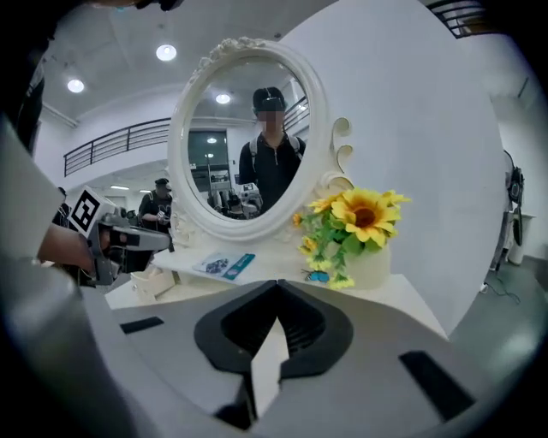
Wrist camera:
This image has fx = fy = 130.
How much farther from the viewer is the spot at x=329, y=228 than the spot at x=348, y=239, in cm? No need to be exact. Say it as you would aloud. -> Three centimetres
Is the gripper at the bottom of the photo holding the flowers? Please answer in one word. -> No
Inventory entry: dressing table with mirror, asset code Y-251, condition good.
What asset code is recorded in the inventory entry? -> The recorded asset code is Y-251.
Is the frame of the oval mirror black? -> No, it is white.
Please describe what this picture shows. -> A wide-angle view shows a white dressing table with an ornate oval mirror reflecting a person in a dark cap, a pot of yellow flowers, and a gripper in the foreground.
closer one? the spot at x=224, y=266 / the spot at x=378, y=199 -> The spot at x=378, y=199
